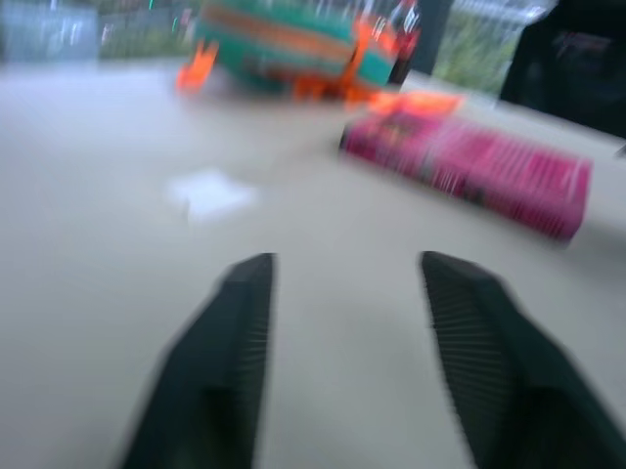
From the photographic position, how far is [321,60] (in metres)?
0.45

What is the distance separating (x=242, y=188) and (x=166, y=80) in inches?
11.51

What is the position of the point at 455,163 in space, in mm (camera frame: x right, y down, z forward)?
(126, -67, 345)

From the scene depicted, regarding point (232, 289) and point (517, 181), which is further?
point (517, 181)

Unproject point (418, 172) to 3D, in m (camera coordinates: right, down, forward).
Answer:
(0.096, -0.060, 0.356)

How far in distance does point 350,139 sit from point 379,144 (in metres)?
0.03

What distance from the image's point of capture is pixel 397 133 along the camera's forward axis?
0.39m

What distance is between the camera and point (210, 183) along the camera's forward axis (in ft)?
0.95

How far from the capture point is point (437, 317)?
0.301 ft

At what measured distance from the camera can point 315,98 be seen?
54.4cm

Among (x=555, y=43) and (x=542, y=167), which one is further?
(x=555, y=43)

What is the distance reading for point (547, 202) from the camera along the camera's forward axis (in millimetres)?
308

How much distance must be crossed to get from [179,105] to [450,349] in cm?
42.3

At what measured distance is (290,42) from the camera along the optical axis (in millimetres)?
429

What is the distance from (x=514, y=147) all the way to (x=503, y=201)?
122 millimetres

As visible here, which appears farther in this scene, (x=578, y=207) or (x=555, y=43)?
(x=555, y=43)

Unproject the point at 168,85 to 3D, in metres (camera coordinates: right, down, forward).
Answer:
(-0.179, -0.189, 0.474)

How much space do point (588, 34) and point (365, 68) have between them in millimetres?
887

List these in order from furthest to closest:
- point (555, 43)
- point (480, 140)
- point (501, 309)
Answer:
1. point (555, 43)
2. point (480, 140)
3. point (501, 309)

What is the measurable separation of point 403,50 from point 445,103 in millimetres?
119

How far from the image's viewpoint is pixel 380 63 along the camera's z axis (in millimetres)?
509

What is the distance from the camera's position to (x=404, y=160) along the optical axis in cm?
36.1

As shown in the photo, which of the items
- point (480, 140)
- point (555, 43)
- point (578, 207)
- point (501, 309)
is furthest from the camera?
point (555, 43)
